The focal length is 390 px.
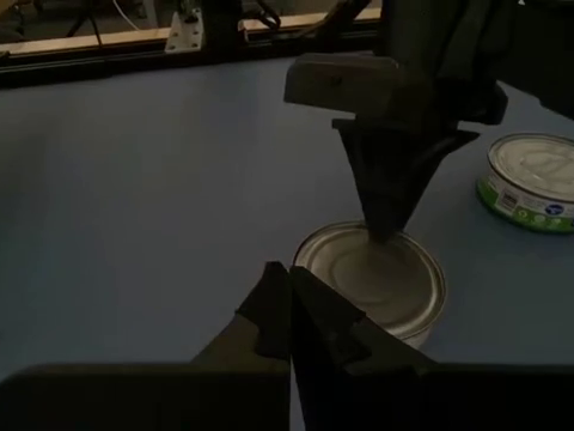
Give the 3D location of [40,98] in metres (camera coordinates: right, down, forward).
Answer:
(-0.319, -0.151, 0.476)

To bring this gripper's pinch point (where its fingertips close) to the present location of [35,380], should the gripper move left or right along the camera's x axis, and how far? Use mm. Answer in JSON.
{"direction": "left", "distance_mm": 25}

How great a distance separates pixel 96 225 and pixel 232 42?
13.46 inches

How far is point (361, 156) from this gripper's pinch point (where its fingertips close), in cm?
13.4

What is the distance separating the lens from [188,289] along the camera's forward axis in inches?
10.12

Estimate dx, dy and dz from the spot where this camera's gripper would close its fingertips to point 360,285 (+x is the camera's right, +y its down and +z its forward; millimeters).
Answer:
(41, 21, 121)

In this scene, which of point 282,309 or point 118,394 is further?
point 282,309

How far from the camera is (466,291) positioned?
254 mm

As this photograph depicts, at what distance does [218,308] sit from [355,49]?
44.8cm

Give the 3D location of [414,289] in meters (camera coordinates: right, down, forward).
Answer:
(0.073, 0.043, 0.229)

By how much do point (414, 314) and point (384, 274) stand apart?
0.029 m

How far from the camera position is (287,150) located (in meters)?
0.374

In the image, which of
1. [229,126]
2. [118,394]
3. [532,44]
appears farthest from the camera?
[229,126]

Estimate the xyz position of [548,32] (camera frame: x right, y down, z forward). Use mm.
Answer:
(112, -79, 174)

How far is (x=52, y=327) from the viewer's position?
236 mm

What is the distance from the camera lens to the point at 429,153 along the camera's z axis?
0.692 feet

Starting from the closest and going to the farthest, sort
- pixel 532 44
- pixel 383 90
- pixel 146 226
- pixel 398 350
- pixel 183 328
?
pixel 398 350 → pixel 383 90 → pixel 532 44 → pixel 183 328 → pixel 146 226

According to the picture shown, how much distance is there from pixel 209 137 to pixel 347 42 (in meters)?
0.277

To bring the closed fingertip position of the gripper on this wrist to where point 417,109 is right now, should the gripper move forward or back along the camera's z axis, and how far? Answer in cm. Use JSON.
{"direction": "forward", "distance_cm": 7.4}

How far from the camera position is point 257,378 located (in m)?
0.035

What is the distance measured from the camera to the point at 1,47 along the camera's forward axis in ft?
1.840

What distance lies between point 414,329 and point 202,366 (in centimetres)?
19.6

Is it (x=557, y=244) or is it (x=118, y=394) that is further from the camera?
(x=557, y=244)

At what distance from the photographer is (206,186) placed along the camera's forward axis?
13.26 inches

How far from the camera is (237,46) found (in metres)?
0.533

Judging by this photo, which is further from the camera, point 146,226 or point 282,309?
point 146,226

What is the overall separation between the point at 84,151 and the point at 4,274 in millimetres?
159
